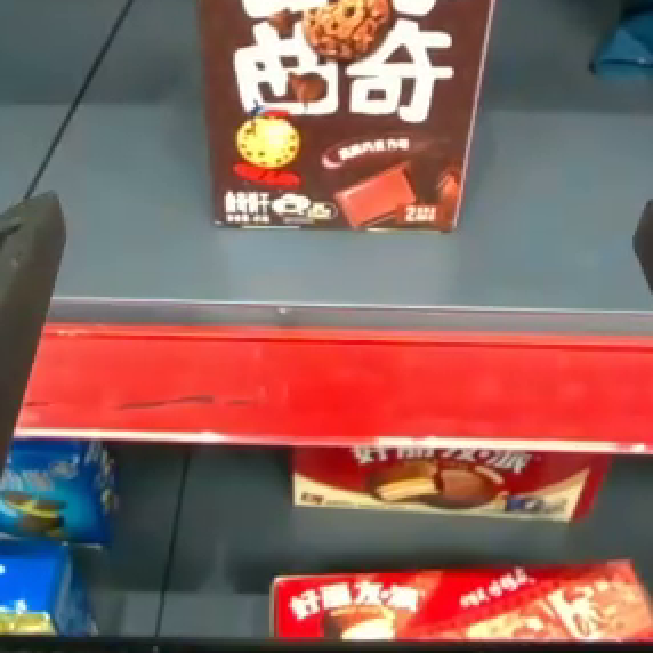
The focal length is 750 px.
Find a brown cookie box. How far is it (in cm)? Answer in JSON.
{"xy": [343, 19], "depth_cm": 24.4}
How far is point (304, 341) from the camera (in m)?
0.245
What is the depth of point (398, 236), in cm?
29.3
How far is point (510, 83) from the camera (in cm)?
38.4
